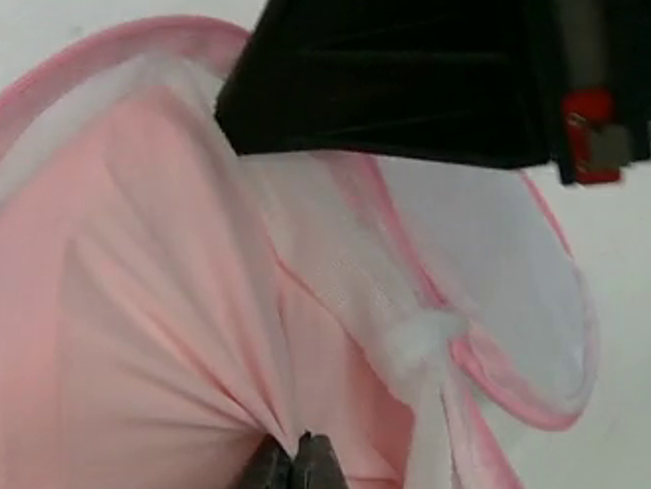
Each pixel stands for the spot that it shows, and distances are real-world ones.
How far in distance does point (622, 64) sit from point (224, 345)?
8.5 centimetres

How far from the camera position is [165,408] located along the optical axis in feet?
0.47

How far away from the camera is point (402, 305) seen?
0.19 metres

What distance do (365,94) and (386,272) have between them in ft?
0.16

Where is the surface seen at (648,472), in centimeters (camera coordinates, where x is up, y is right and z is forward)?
(-10.1, 14.3, 32.8)

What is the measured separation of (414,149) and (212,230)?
46mm

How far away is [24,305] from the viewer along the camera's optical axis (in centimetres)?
15.5

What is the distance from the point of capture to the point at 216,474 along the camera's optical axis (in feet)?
0.47

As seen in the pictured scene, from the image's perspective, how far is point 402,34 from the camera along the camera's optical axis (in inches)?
5.98

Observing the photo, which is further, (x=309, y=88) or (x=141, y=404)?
(x=309, y=88)

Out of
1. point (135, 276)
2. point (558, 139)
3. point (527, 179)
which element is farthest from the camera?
point (527, 179)

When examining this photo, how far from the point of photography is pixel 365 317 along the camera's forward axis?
0.605 feet

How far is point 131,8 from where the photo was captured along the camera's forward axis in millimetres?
311

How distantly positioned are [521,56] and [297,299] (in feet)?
0.27

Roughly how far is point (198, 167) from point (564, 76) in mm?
81

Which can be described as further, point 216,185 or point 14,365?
point 216,185

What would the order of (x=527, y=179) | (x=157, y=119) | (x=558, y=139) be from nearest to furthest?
(x=558, y=139)
(x=157, y=119)
(x=527, y=179)

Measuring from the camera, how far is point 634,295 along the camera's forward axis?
1.145 feet

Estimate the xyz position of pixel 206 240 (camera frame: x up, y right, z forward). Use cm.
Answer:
(0.1, -2.5, 16.2)

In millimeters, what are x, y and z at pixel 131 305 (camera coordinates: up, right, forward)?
(-12, -38, 150)

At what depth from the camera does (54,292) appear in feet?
0.51

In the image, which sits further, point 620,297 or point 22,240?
point 620,297

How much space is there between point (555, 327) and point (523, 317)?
17mm
